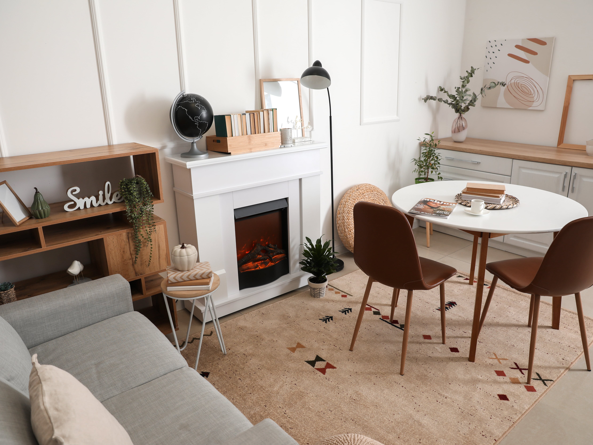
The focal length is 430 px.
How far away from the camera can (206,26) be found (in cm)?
273

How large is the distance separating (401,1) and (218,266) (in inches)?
110

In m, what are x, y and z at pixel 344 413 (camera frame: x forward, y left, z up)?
(2.06, -0.23, -0.90)

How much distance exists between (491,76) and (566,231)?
113 inches

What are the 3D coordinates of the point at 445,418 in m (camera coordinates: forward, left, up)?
(2.02, -0.70, -0.91)

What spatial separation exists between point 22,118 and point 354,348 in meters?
2.19

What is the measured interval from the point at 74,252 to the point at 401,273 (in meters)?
1.87

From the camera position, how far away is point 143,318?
6.78ft

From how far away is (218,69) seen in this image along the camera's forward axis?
2.83 m

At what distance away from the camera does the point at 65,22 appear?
2281mm

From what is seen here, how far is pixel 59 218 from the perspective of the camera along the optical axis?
2.20 meters

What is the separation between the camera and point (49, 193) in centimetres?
242

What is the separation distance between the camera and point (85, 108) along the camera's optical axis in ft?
7.97

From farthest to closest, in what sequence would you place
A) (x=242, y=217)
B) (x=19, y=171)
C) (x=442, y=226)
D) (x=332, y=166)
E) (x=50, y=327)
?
(x=442, y=226), (x=332, y=166), (x=242, y=217), (x=19, y=171), (x=50, y=327)

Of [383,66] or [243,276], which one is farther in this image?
[383,66]

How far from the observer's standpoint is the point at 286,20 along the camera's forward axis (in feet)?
10.1

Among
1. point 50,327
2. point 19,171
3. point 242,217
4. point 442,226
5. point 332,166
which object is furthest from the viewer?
point 442,226

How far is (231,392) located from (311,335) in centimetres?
66

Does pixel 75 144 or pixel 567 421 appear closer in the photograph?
pixel 567 421

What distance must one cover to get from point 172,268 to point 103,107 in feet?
3.30

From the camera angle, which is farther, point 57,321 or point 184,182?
point 184,182

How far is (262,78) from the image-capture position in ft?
10.1

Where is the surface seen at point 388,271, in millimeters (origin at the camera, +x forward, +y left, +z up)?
(2266, -483, -255)
